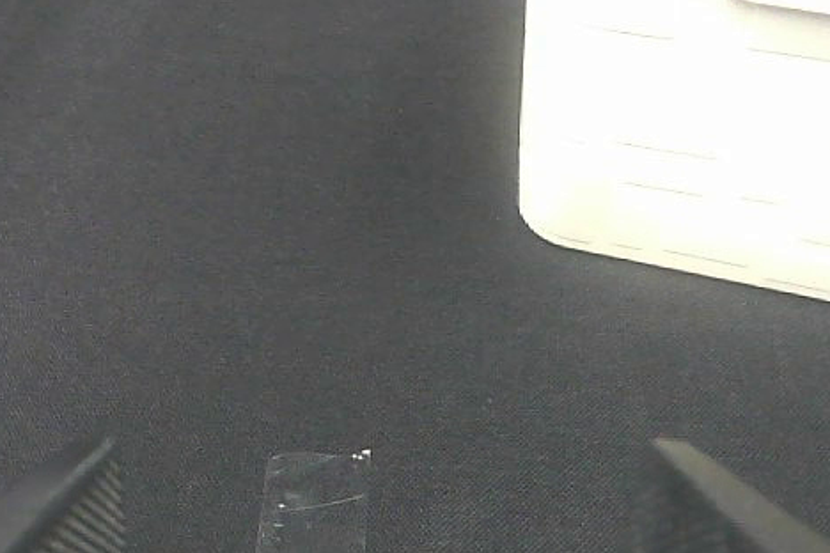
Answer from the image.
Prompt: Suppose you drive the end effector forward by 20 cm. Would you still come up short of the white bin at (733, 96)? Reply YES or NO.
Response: YES.

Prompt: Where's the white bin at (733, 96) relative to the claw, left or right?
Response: Looks like right.

